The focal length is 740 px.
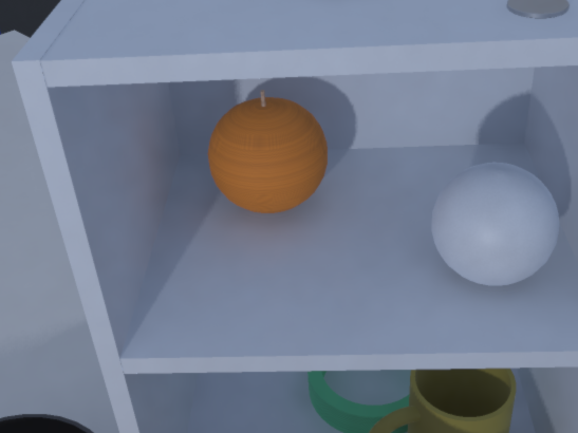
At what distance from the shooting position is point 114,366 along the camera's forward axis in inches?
15.35

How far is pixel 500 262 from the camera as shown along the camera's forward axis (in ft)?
1.244

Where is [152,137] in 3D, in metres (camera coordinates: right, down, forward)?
(-0.086, -0.050, 0.469)

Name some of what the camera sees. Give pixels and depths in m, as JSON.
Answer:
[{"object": "ball", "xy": [495, 224], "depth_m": 0.373}, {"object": "coin", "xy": [538, 5], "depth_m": 0.300}, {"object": "mug", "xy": [449, 432], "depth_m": 0.455}]

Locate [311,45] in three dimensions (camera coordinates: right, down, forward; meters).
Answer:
(0.008, -0.066, 0.286)

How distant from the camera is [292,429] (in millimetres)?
548

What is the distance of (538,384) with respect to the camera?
0.521 m

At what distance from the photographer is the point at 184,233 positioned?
47.1 cm

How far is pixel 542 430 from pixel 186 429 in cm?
25.1

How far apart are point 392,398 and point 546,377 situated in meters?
0.119

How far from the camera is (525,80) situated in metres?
0.508

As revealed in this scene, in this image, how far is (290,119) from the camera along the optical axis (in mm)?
447

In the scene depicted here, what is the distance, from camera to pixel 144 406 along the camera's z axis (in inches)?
17.02

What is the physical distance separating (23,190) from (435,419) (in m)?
0.583

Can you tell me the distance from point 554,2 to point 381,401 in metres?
0.349
